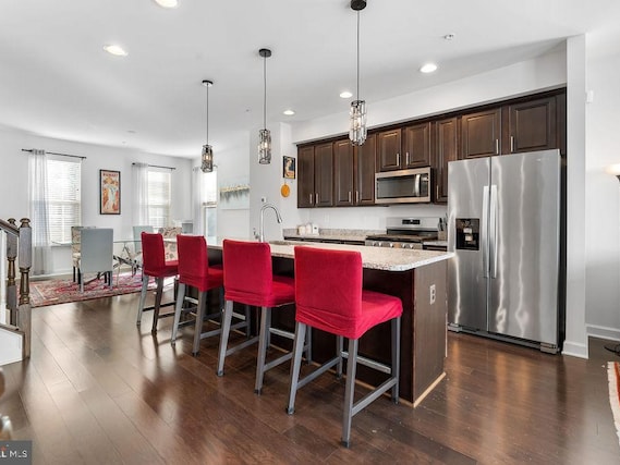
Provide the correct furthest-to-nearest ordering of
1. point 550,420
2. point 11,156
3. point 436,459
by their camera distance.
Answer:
1. point 11,156
2. point 550,420
3. point 436,459

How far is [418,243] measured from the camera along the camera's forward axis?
12.8 ft

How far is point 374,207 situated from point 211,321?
2.76 metres

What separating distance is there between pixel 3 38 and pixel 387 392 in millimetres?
4214

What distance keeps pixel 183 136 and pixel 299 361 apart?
558cm

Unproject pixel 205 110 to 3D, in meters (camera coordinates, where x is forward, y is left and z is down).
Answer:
(4.79, 1.50, -1.75)

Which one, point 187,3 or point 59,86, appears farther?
point 59,86

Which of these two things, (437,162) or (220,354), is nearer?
(220,354)

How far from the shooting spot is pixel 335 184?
5.07 meters

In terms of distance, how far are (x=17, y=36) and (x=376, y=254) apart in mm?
3494

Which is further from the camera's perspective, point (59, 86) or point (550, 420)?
point (59, 86)

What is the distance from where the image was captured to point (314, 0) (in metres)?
2.36

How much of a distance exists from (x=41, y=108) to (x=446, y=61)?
5.30 metres

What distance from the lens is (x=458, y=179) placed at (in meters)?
3.47

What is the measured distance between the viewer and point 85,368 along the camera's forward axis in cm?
251

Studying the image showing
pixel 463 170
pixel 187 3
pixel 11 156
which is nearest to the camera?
pixel 187 3

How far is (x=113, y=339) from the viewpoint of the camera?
3.12m

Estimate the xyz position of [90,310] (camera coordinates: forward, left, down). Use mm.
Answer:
(4059, 2668, 955)

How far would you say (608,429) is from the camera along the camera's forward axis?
1.86 metres

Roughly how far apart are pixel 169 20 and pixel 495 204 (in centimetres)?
322

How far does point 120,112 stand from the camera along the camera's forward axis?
486cm

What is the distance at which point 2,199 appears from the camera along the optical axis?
593 cm

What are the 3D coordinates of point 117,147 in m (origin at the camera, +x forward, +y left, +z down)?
(7.20, 4.17, -1.84)
